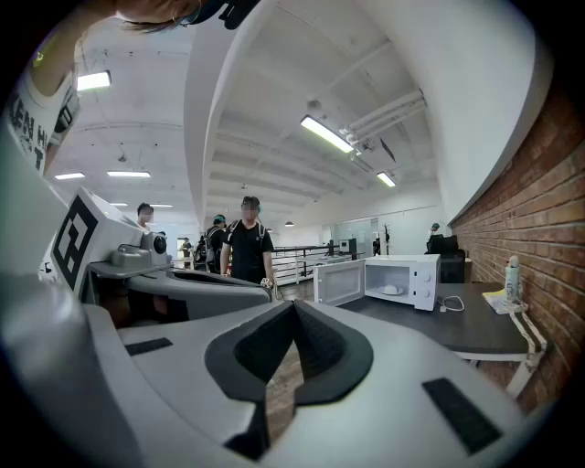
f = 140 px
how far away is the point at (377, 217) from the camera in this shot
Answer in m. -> approx. 4.809 metres
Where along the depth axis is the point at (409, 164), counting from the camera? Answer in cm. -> approx. 286.0 centimetres
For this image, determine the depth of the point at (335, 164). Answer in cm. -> approx. 384.5 centimetres
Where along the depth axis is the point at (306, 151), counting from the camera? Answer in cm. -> approx. 318.2 centimetres
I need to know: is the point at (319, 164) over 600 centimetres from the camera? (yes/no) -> no
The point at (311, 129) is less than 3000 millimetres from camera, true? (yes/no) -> yes
